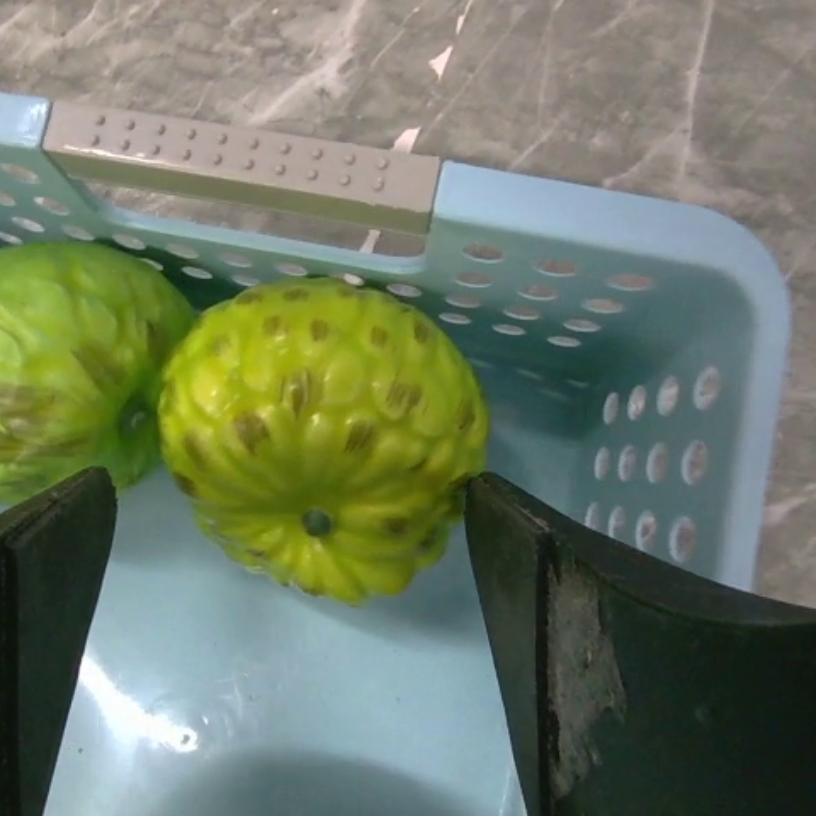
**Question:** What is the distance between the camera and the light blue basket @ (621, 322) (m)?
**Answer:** Roughly 0.149m.

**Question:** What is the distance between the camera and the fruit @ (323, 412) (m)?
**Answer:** Roughly 0.130m.

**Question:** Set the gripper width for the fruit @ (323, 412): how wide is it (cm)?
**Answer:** About 7.0cm, judging by the image.

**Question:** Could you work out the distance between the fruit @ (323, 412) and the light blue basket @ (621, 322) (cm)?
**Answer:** Around 7.2cm.

